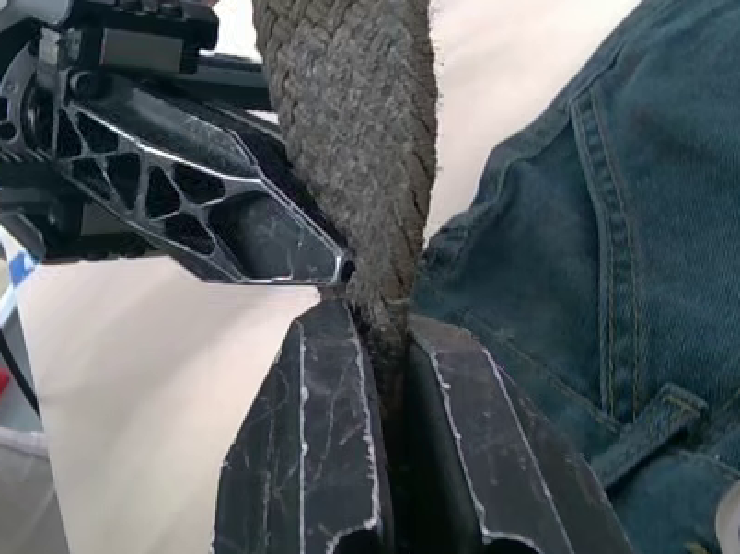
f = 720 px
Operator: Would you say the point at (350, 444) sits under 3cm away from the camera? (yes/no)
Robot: No.
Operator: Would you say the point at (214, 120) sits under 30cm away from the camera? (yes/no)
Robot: Yes.
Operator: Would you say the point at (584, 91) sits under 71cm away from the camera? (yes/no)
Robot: Yes.
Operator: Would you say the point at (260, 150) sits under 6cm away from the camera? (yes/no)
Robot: No.
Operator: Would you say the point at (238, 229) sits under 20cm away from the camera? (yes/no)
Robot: Yes.
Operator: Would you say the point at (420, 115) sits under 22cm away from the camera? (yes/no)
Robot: Yes.
